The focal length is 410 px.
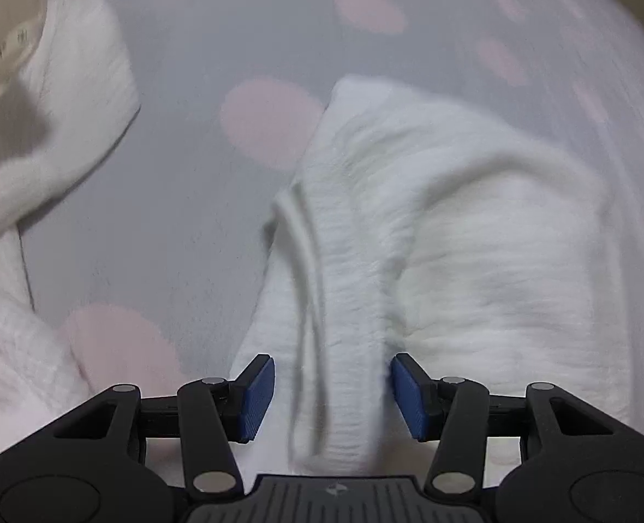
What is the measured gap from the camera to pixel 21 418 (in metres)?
0.113

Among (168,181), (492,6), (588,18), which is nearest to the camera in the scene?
(168,181)

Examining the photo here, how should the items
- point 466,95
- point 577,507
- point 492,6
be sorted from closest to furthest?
point 577,507 → point 466,95 → point 492,6

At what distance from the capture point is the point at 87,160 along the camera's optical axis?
0.169m

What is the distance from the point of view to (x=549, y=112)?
309 mm

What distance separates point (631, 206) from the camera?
29.8 centimetres

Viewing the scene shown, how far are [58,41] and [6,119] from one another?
6.7cm

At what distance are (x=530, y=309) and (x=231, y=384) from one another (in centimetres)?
12.3

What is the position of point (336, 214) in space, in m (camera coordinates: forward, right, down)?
(0.150, 0.005, -0.018)

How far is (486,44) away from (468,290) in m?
0.295

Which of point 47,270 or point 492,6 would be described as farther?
point 492,6

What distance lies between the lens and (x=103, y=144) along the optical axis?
6.96 inches

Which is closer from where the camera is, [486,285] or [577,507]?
[577,507]

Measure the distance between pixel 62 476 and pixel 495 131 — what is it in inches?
8.22

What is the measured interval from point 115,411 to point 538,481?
8.3 cm

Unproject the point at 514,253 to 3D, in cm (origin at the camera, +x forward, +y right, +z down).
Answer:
(15.7, 8.2, -0.3)

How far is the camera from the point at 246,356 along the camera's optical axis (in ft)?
0.504

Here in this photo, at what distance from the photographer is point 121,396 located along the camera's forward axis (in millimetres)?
81

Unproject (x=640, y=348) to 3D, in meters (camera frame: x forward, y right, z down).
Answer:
(0.229, 0.243, 0.068)

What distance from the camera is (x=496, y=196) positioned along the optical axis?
6.53 inches

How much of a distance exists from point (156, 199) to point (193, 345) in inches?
2.87

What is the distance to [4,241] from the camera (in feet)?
0.450

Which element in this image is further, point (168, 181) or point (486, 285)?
point (168, 181)
